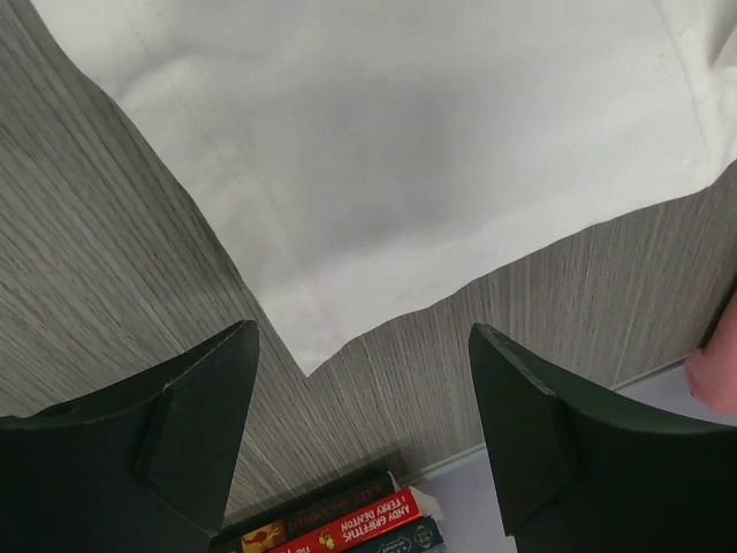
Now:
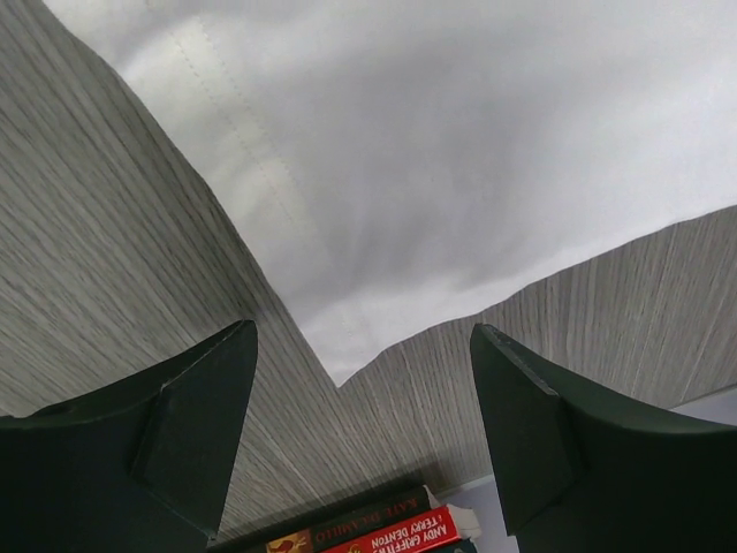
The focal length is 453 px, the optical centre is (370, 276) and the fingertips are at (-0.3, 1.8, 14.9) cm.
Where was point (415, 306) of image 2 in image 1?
[373, 301]
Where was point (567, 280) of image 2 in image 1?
[505, 276]
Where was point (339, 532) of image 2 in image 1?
[310, 520]
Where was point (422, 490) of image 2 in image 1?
[386, 476]
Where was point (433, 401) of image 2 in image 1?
[393, 390]
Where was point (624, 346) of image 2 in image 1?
[560, 335]
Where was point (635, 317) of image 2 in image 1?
[567, 308]
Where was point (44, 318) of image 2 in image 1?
[36, 319]
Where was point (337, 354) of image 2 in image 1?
[306, 346]
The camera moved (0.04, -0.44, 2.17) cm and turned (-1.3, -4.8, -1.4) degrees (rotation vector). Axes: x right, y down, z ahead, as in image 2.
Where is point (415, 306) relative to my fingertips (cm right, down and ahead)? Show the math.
Match in image 1: (373, 301)
Lens distortion: small, but the point shifts too little to triangulate reliably
Estimated depth ≈ 16.9 cm
Right of the camera = (x - centre x) · depth / focal length = (415 - 370) · 16.9 / 453 = 1.7 cm
Down from the camera = (y - centre y) · depth / focal length = (306 - 276) · 16.9 / 453 = 1.1 cm
From the fingertips = (right, down, depth) - fingertips = (1.7, 1.1, 16.9) - (-0.3, 1.8, 14.9) = (2.0, -0.7, 2.0) cm
If I closed now, would that point be between the fingertips? no
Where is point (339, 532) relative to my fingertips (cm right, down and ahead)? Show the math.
Match in image 1: (310, 520)
Lens distortion: small
Corrected for the turn = (310, 520) rotated by (1.3, 4.8, 1.4) degrees = (343, 504)
Parallax in y = 504 - 532 = -28 px
Pixels from centre = 504 - 276 = 228 px
Depth = (focal length · move down - pixels from centre · move ahead) / parallax = (453 · (-0.44) - 228 · 2.17) / (-28) = (-199.32 - 494.76) / (-28) = -694.08 / (-28) = 24.8 cm
Right of the camera ≈ -1.7 cm
Down from the camera ≈ 14.2 cm
From the fingertips = (right, down, depth) - fingertips = (-1.7, 14.2, 24.8) - (-0.3, 1.8, 14.9) = (-1.4, 12.4, 9.9) cm
If I closed now, would that point be between the fingertips? no
